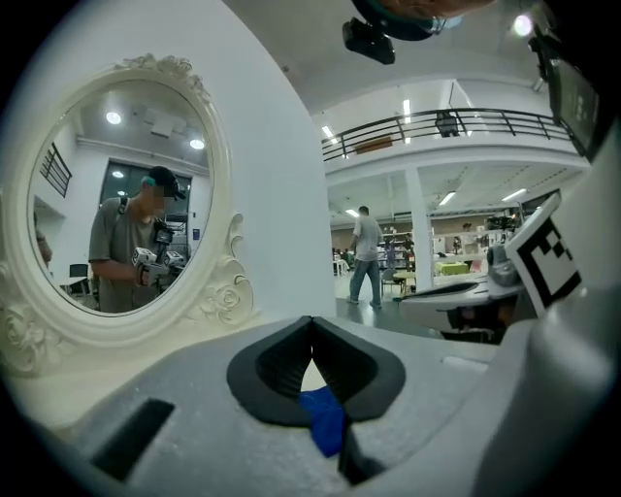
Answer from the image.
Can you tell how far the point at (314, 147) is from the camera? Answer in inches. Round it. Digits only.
40

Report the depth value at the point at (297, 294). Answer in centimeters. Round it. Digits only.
66

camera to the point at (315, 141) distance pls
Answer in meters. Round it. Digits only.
1.04

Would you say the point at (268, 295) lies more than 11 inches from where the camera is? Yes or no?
Yes.

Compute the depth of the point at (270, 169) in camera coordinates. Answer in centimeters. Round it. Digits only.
56

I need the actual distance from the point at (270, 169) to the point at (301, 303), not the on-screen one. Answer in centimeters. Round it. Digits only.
63

